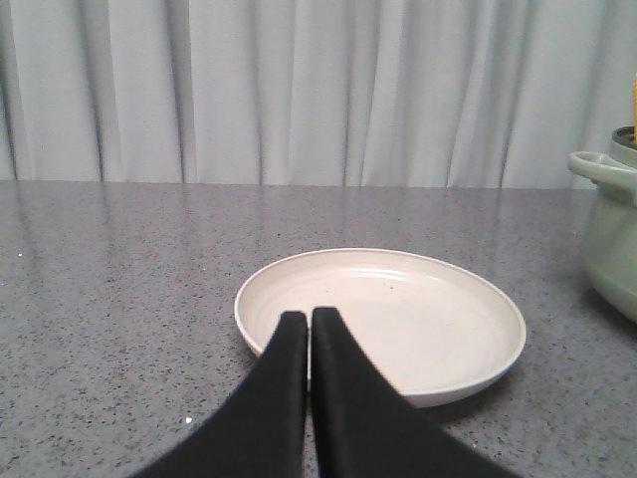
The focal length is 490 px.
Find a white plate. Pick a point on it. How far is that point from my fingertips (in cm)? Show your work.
Where the fingertips would meet: pixel (307, 342), depth ≈ 12.0 cm
White plate: pixel (436, 328), depth ≈ 35.6 cm
Forward = object depth − fingertip depth = 35.6 − 12.0 = 23.6 cm
Right of the fingertips ≈ 9.4 cm
Down from the fingertips ≈ 4.8 cm
Distance = √(forward² + right² + down²) = √(23.6² + 9.4² + 4.8²) = 25.9 cm
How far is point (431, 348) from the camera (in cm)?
33.3
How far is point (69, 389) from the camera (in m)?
0.299
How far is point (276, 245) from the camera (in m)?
0.523
